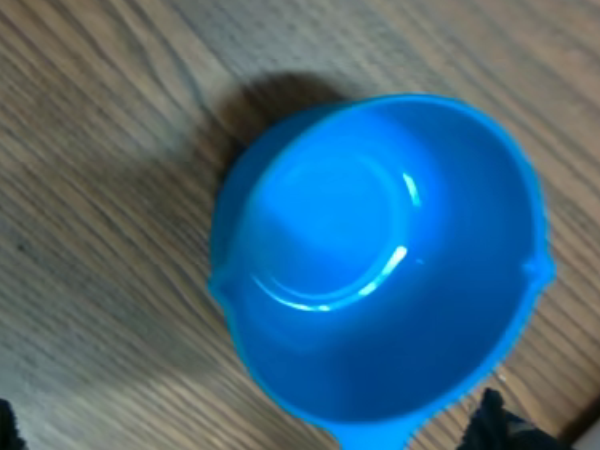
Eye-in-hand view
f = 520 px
Estimate how far from the lens point <236, 385> is. Give it in centimeters. Round it. Just the number.
18
Give the depth of point <599, 157> relative to the camera. Give it in centimeters. Round it. Just the number.
21
Please report the distance between the lens and point <108, 56>. Give it in centimeters. Round it. Just the number.
14
What is the distance between the camera and point <18, 138>? Give it in centimeters. Round it. Just the number.
14
What depth does the camera see point <122, 263> at? Give it in centimeters. Round it. Just the number.
15
Report the depth value at point <26, 266>. Give it in centimeters. Round it. Just the number.
15
